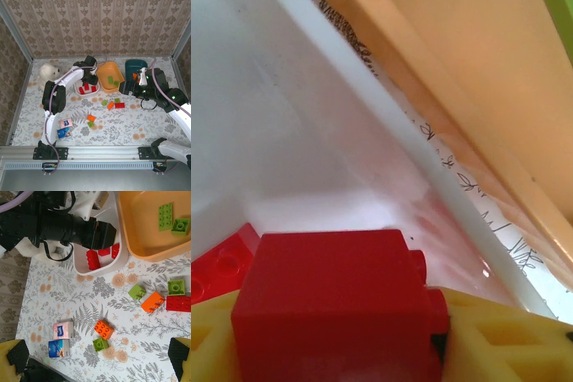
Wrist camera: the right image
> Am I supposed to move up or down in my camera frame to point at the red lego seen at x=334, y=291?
Up
